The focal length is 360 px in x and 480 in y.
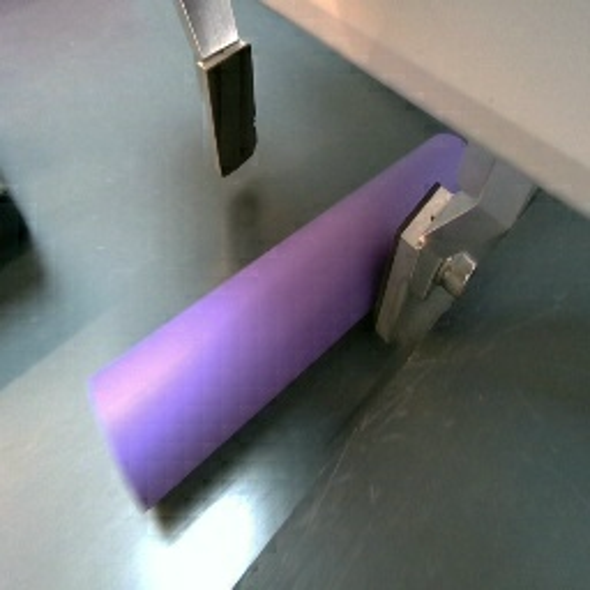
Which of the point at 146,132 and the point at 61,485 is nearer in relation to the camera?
the point at 61,485

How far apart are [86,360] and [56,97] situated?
143 millimetres

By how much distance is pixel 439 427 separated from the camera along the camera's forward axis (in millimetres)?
95

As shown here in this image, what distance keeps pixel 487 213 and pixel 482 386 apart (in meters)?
0.035

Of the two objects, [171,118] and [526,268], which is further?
[171,118]

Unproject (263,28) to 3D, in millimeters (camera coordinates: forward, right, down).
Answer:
(255, -17, -142)

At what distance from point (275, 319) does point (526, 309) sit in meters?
0.078

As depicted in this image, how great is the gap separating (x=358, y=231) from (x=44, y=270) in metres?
0.129

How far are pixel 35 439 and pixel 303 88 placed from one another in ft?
0.623

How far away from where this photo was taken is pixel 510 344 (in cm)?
10.4

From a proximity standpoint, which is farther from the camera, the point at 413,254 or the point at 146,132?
the point at 146,132

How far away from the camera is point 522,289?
120 millimetres

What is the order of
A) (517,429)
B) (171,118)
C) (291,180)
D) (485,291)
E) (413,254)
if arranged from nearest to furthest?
(517,429) → (413,254) → (485,291) → (291,180) → (171,118)

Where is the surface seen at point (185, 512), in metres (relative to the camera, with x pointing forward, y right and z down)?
(0.109, -0.031, 0.050)

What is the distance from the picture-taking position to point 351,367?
0.438 feet

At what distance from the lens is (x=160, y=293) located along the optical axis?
14.6 cm

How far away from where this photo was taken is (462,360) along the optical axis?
0.359 feet

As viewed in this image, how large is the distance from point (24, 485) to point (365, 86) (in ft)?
0.731

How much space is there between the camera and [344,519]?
0.090 meters

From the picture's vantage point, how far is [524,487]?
0.072 meters

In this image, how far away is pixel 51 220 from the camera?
0.536ft

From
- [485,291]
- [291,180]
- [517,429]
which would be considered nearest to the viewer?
[517,429]

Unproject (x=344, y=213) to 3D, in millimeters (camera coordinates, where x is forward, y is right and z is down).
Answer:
(133, 21, -23)
